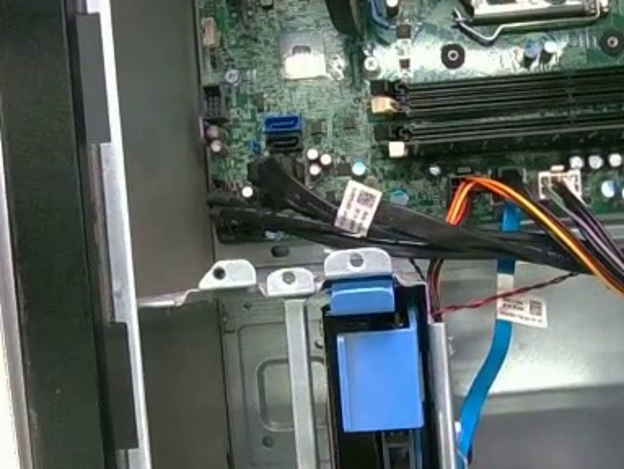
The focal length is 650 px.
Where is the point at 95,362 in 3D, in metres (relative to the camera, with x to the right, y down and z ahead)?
(-0.052, 0.031, 0.159)

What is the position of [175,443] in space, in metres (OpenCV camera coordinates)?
(-0.050, 0.078, 0.241)

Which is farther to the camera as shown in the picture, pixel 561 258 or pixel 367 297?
pixel 561 258

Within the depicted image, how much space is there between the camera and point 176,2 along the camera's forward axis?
28.8 cm

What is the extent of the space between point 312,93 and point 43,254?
0.595 feet

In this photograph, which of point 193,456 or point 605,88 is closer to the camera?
point 193,456

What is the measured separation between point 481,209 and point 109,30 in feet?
0.58

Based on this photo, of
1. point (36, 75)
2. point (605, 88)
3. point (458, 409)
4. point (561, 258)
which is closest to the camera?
point (36, 75)

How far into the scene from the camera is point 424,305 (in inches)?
7.00

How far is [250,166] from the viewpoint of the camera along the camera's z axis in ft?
0.93

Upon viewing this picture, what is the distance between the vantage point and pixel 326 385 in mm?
173

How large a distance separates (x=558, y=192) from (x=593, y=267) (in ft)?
0.13

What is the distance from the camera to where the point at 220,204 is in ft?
0.96

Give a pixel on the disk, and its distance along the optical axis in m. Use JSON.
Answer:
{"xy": [382, 388], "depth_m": 0.166}

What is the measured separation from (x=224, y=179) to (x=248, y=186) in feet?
0.04

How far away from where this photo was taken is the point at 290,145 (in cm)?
31.1

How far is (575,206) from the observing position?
0.835 ft

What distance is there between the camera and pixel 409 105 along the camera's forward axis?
29.9cm
